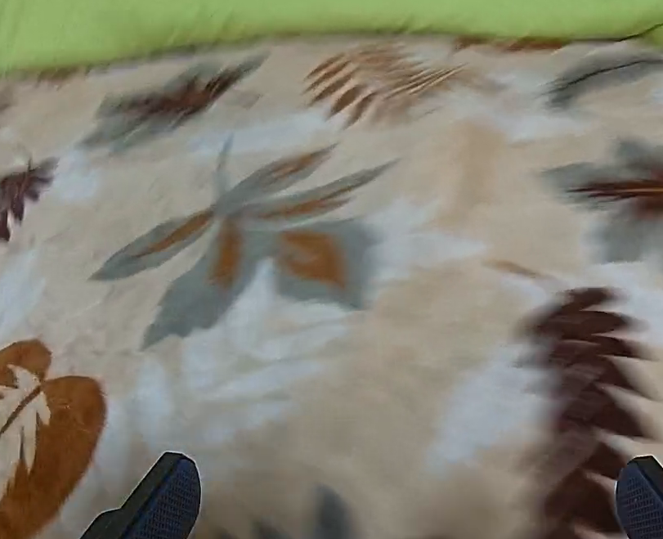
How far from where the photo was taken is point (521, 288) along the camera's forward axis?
0.220 m

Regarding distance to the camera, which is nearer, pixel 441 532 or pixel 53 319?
pixel 441 532

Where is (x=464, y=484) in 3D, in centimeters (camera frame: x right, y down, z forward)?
(4.5, 7.5, 15.9)

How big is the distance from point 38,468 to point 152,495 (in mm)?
126

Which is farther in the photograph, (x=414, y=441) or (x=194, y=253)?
(x=194, y=253)

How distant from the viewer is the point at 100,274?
0.253 meters

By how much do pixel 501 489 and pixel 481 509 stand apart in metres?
0.011

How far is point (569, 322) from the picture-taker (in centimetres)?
20.4

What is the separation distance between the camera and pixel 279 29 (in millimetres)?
434

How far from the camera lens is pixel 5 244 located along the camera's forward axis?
0.913 feet

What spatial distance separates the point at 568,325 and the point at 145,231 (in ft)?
0.744

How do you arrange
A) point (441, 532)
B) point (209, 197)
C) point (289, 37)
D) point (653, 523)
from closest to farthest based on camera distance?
1. point (653, 523)
2. point (441, 532)
3. point (209, 197)
4. point (289, 37)

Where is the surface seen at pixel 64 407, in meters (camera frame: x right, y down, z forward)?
(-0.121, 0.057, 0.195)

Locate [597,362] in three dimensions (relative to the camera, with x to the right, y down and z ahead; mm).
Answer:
(111, 38, 187)

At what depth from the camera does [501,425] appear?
0.568ft

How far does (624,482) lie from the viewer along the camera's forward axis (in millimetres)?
92

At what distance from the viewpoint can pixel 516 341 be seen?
199 millimetres

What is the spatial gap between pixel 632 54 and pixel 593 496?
1.549 ft

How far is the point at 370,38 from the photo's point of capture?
43.6 cm

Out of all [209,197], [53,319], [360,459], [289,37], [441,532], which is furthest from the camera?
[289,37]

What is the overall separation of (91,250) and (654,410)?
11.64 inches

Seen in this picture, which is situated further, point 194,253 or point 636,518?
point 194,253

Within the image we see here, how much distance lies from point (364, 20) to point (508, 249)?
0.298 meters
